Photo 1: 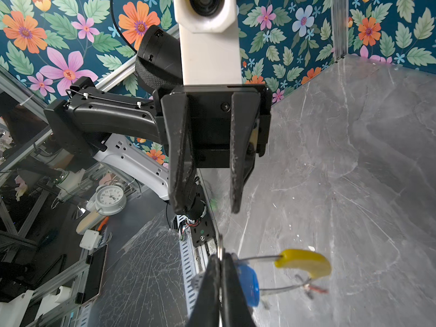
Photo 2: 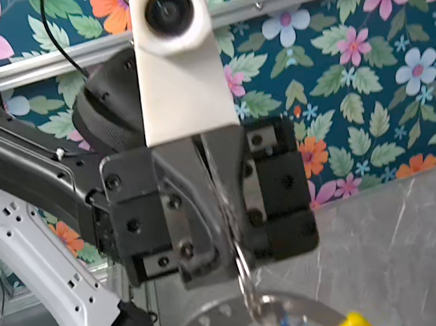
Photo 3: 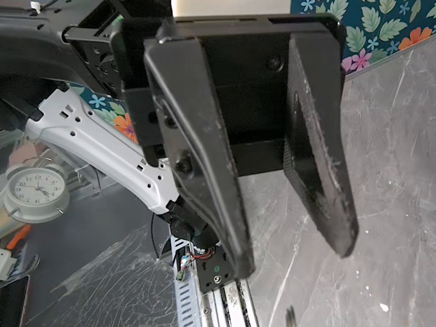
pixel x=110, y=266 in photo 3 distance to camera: 0.67 m.
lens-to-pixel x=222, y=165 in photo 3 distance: 0.10 m.
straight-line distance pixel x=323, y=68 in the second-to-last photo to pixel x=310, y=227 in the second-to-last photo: 0.63 m.
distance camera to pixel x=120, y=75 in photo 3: 0.14 m.
